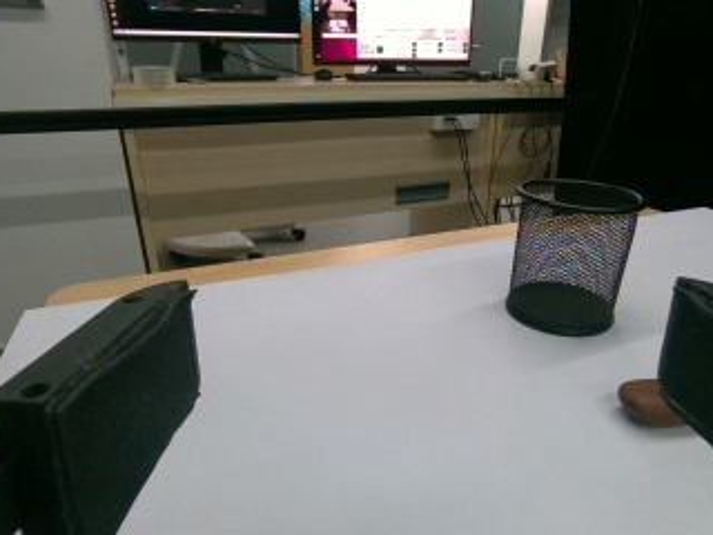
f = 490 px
The longest side of the cup at <575, 230> is approximately 123 millimetres.
To grasp the cup at <575, 230>, the gripper must open about 75 millimetres.
